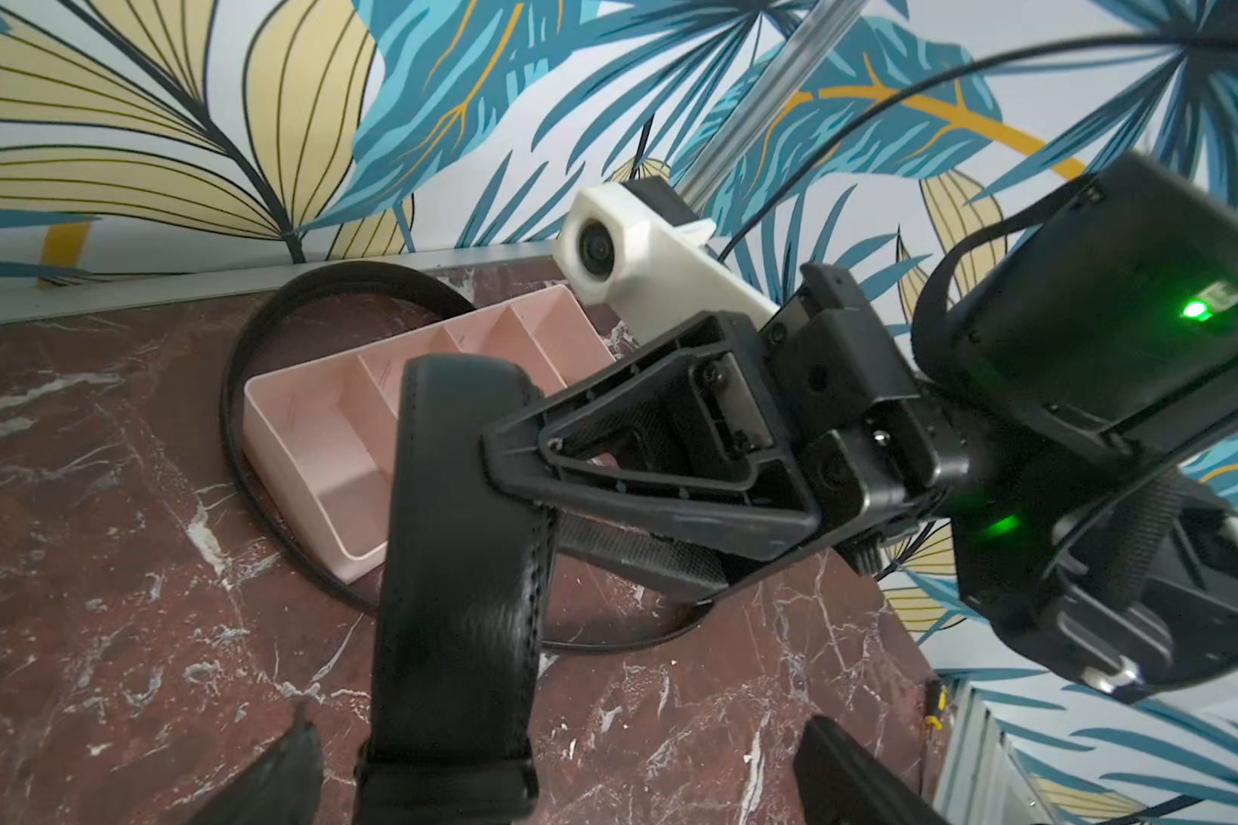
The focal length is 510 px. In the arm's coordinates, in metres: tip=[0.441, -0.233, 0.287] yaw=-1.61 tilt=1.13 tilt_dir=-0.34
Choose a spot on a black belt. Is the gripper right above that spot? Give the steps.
Black belt: pixel (443, 768)
Going straight down, the gripper lands at: (506, 747)
Error right in the picture ~ -0.012 m
Error up in the picture ~ -0.003 m
Picture right, in the arm's axes = (cos(yaw), sin(yaw)) = (cos(-1.61), sin(-1.61)) = (-0.039, -0.999)
Picture up, in the arm's axes = (-sin(yaw), cos(yaw)) = (0.999, -0.039)
Move = error right * picture right + error up * picture up = -0.012 * (-0.039, -0.999) + (-0.003) * (0.999, -0.039) = (-0.003, 0.012) m
Goal = tip + move = (0.441, -0.233) + (-0.003, 0.012) = (0.438, -0.221) m
Length of the move = sqrt((-0.003)**2 + 0.012**2) = 0.012 m
Lined up (within 0.02 m)? 0.012 < 0.02, so yes
